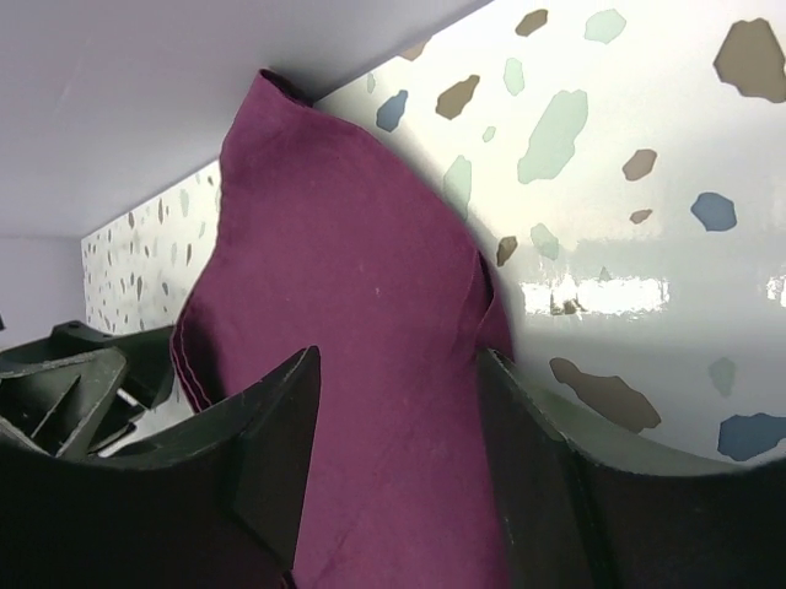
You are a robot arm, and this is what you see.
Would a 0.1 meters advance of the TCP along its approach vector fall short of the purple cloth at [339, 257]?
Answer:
no
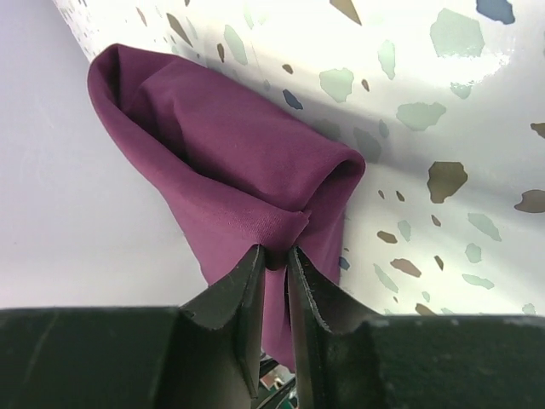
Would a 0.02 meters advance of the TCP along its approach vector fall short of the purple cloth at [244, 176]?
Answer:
yes
